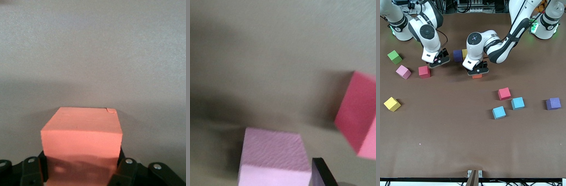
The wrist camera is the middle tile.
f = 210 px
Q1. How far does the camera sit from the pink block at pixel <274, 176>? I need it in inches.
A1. 6.9 in

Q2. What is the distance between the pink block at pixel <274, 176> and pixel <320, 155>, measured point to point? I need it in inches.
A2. 3.4 in

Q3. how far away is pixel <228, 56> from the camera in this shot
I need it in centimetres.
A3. 19.8 cm

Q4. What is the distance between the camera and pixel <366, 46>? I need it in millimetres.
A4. 208 mm

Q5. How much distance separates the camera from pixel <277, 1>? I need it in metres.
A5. 0.186 m

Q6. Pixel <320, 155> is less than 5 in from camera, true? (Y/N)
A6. N

